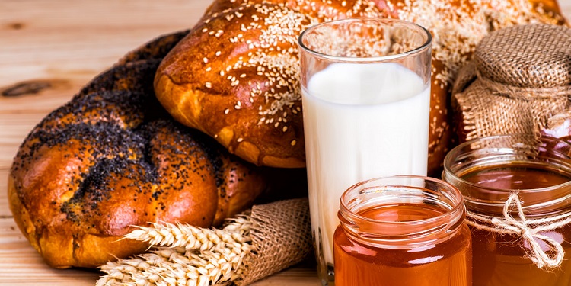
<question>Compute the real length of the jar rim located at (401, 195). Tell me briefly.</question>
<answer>Around 2.3 inches, longest side.</answer>
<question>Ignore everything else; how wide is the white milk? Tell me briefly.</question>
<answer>Something like 2.8 inches.</answer>
